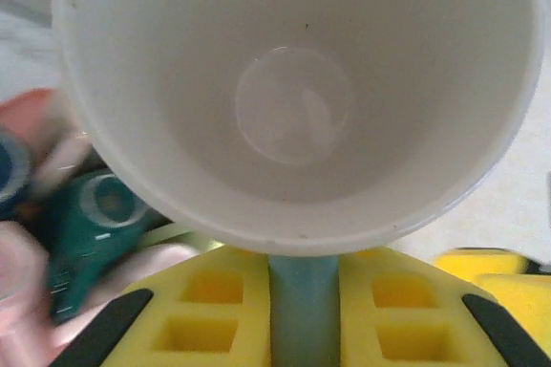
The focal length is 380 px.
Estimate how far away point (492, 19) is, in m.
0.073
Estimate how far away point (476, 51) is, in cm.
7.7
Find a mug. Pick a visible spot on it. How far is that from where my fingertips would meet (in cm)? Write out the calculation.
Where the fingertips would meet: at (308, 252), depth ≈ 9.5 cm
Mug: at (302, 80), depth ≈ 13.1 cm
Ahead = object depth - fingertip depth = 13.1 - 9.5 = 3.6 cm
Right of the fingertips ≈ -0.2 cm
Down from the fingertips ≈ -4.9 cm
Straight-line distance = √(ahead² + right² + down²) = √(3.6² + (-0.2)² + (-4.9)²) = 6.1 cm
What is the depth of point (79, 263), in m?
0.294
